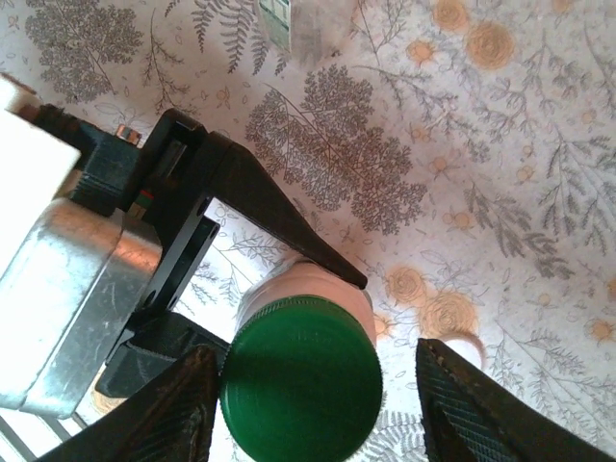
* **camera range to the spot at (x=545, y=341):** 28.7 cm
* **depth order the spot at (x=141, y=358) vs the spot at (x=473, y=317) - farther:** The spot at (x=473, y=317)
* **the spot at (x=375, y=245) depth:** 29.2 cm
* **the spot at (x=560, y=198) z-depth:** 29.2 cm
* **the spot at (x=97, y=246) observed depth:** 7.2 cm
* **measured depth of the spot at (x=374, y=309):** 29.0 cm
